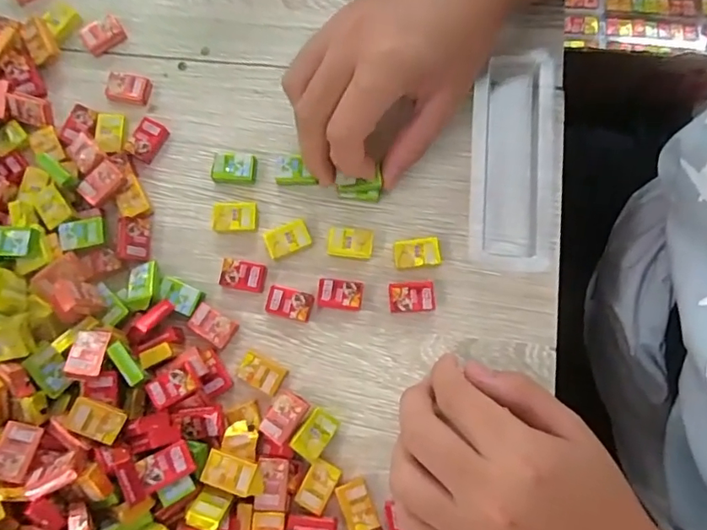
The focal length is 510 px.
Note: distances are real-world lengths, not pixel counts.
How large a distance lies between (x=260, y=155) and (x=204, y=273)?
0.082 metres

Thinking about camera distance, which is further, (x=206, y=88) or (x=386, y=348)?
(x=206, y=88)

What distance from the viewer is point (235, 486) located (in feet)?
0.852

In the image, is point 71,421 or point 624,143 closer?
point 71,421

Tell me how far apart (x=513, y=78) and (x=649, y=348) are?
0.200 meters

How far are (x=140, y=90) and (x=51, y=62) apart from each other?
69mm

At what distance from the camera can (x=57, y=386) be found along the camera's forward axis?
0.264 meters

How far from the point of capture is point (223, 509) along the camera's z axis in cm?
25.6

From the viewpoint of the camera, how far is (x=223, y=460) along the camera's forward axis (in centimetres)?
26.3

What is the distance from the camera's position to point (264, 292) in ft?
0.993

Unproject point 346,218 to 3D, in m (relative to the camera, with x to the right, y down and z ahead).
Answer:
(-0.004, -0.029, 0.311)

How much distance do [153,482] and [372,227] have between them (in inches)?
7.12

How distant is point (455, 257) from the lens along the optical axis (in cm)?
30.3

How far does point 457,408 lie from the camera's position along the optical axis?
240 millimetres

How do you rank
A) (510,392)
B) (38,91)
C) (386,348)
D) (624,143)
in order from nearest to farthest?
(510,392) < (386,348) < (38,91) < (624,143)

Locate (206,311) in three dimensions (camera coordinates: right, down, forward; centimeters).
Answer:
(-8.6, 2.7, 29.5)

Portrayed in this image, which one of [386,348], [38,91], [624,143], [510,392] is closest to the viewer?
[510,392]

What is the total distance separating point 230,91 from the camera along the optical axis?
33.1 centimetres

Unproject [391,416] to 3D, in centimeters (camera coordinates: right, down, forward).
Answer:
(2.1, 8.6, 28.8)

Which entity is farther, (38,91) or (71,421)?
(38,91)

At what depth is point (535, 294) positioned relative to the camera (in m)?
0.297

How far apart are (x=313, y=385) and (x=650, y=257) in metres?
0.247

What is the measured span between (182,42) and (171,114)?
0.052 metres
